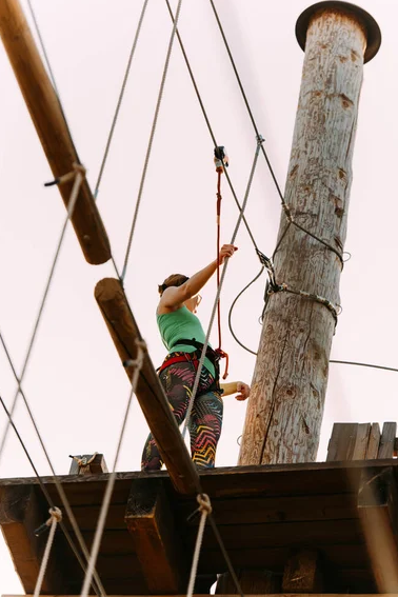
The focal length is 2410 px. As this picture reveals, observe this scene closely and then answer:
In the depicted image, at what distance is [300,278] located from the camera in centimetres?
1095

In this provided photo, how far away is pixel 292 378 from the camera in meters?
10.1

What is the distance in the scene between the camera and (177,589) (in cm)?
837

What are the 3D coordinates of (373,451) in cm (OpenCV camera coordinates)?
(68, 60, 939)

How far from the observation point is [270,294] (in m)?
11.0

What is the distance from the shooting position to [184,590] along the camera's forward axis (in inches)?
333

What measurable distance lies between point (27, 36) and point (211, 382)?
4.03 metres

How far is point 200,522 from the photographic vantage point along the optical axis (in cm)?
769

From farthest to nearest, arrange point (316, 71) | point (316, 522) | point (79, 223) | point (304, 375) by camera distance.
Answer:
point (316, 71), point (304, 375), point (316, 522), point (79, 223)

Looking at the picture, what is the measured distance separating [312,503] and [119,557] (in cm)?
88

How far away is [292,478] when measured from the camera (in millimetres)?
8030

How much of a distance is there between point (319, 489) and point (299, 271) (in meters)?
3.04

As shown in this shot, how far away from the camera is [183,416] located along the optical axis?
32.9 feet

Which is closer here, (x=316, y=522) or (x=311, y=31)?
(x=316, y=522)

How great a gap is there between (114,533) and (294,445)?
136cm

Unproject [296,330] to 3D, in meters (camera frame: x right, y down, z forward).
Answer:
(0.43, 0.14, 10.52)

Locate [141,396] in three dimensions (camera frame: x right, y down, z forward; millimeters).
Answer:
(-172, 294, 7222)

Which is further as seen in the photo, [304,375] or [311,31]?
[311,31]

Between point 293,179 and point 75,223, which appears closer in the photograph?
point 75,223

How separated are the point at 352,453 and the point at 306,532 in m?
1.08

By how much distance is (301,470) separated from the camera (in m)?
7.93

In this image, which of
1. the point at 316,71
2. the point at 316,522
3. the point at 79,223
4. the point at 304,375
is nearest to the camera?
the point at 79,223

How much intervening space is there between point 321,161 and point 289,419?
89.8 inches
